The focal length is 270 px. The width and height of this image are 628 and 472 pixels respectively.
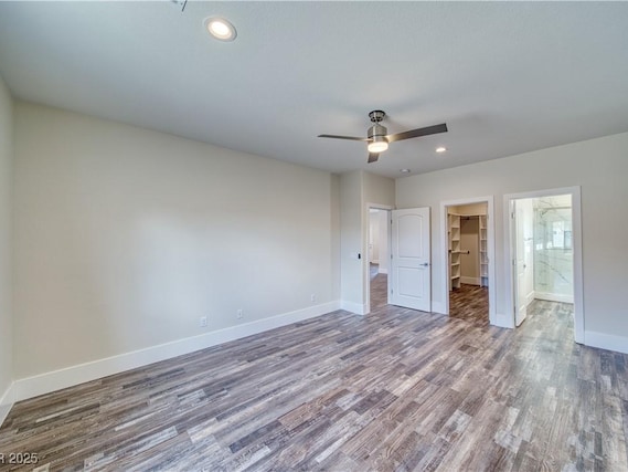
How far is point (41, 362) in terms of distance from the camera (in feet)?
9.04

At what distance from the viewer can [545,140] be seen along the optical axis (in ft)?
11.2

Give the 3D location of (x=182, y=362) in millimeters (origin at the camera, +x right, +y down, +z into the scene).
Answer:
(-1569, 1529, 3337)

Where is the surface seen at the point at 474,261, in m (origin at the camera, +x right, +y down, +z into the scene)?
(4.79, 0.76, 7.61)

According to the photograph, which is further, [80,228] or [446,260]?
[446,260]

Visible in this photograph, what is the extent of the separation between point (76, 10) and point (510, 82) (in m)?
3.04

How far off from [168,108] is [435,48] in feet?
8.22

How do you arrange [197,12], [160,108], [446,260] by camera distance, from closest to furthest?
[197,12] → [160,108] → [446,260]

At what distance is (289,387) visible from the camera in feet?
8.86

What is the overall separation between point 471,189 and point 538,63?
9.65ft

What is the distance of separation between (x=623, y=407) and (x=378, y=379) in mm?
2106

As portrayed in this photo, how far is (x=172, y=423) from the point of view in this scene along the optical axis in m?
2.26

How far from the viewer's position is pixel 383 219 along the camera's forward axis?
414 inches

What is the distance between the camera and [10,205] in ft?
8.50

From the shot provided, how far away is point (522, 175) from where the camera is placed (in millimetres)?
3966

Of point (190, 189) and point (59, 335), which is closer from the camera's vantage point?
point (59, 335)

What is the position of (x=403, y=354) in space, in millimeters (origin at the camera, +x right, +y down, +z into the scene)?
(1170, 1518, 3353)

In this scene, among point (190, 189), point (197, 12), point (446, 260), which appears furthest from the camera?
point (446, 260)

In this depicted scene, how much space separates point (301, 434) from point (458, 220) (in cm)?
703

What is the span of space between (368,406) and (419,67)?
284cm

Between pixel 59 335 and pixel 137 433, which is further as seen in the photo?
pixel 59 335

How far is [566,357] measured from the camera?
3105 millimetres

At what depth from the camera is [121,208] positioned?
317 centimetres
